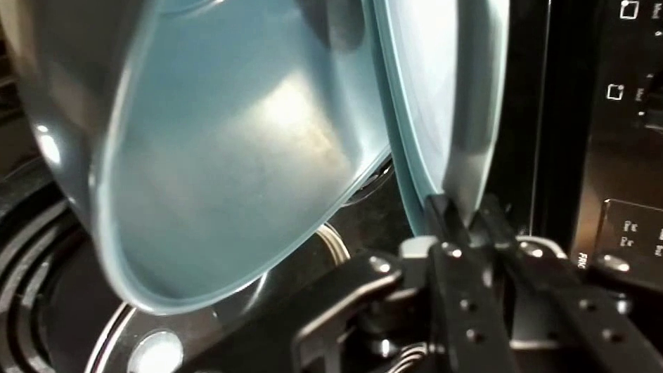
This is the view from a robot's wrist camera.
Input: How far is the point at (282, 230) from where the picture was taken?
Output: 29 centimeters.
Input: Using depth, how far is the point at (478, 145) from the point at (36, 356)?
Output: 32 centimeters.
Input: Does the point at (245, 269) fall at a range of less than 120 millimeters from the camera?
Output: Nope.
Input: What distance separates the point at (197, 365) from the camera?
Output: 9 centimeters.
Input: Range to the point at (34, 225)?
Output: 31 centimeters.
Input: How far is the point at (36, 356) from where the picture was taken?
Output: 34 centimeters.
